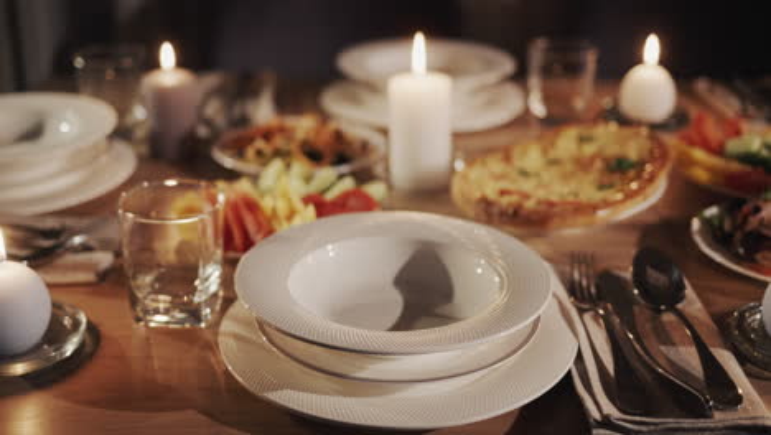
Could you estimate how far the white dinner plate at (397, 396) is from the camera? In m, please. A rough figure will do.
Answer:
0.94 m
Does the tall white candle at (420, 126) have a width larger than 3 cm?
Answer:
yes
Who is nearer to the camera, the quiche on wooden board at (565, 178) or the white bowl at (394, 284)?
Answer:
the white bowl
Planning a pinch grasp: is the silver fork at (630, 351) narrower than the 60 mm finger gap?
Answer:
yes
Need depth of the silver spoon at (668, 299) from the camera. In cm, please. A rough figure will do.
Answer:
107 cm
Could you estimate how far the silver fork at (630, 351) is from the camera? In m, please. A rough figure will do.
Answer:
0.99 m
